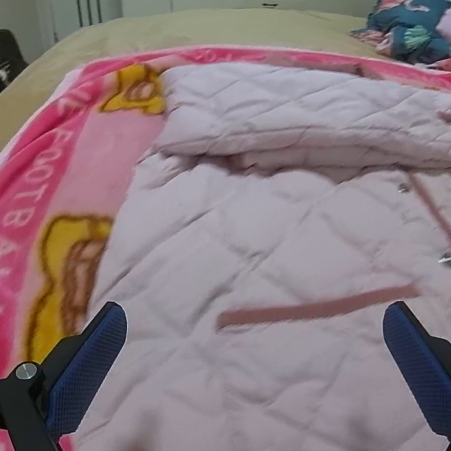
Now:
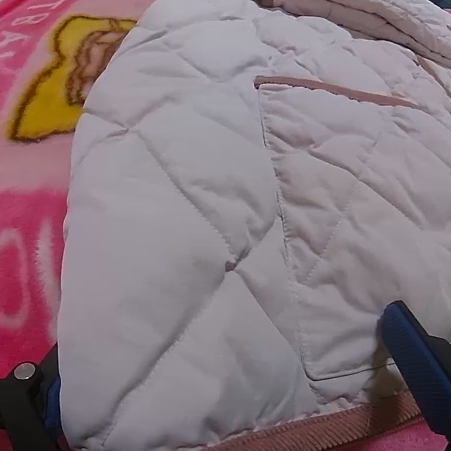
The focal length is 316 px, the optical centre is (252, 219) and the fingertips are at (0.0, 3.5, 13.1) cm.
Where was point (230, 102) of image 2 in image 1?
[191, 367]
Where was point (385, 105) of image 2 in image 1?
[353, 312]
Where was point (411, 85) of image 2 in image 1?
[396, 242]
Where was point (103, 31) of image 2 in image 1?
[84, 241]
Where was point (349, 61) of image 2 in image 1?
[322, 241]
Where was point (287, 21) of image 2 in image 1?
[257, 197]
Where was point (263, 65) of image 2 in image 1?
[226, 291]
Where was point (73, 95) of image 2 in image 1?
[69, 329]
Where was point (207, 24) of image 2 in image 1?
[169, 242]
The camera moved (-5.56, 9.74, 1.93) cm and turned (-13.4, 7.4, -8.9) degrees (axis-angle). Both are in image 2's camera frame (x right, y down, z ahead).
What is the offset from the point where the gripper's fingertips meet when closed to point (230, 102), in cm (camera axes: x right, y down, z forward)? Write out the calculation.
Match in image 1: (191, 367)
Lens distortion: too large to triangulate
Depth ~ 15.4 cm
Right of the camera ~ -1.1 cm
Down from the camera ~ -6.0 cm
Offset = (right, down, depth) - fingertips = (-1.1, -6.0, 15.4) - (0.0, 3.5, 13.1) = (-1.1, -9.5, 2.3) cm
Between the fingers? no
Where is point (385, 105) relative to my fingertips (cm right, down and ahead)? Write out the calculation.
Match in image 1: (353, 312)
Lens distortion: too large to triangulate
Depth ~ 18.9 cm
Right of the camera ~ 8.9 cm
Down from the camera ~ -7.7 cm
Offset = (right, down, depth) - fingertips = (8.9, -7.7, 18.9) - (0.0, 3.5, 13.1) = (8.9, -11.2, 5.8) cm
Between the fingers? no
